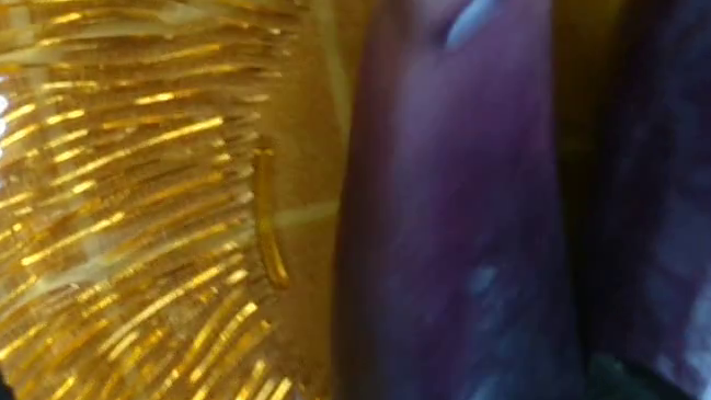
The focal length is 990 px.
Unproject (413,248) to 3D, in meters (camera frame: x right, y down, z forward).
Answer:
(0.008, 0.006, 0.134)

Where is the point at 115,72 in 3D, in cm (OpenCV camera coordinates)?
(-3.7, -2.0, 15.1)

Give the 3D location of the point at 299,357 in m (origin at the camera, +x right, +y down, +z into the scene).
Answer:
(-0.010, 0.028, 0.178)

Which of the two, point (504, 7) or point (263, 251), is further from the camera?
point (263, 251)

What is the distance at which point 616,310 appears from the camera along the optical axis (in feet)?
0.477

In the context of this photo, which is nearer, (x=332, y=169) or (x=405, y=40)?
(x=405, y=40)

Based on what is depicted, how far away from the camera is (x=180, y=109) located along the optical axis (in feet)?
0.513

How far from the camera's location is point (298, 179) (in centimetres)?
16.6

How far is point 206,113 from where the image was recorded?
158 mm

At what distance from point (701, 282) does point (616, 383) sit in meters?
0.036

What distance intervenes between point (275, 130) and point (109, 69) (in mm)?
29

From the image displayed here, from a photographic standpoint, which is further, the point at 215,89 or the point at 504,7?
the point at 215,89

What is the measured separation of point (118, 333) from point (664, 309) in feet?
0.286

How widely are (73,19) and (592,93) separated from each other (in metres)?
0.084

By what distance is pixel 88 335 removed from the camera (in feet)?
0.542

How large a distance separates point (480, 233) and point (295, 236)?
4.6 cm

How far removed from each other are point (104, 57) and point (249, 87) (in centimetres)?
2.4

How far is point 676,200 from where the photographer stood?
13.8 cm

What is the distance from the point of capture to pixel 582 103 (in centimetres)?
16.6

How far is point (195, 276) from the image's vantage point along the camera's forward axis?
0.168 m

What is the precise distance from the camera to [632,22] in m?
0.143
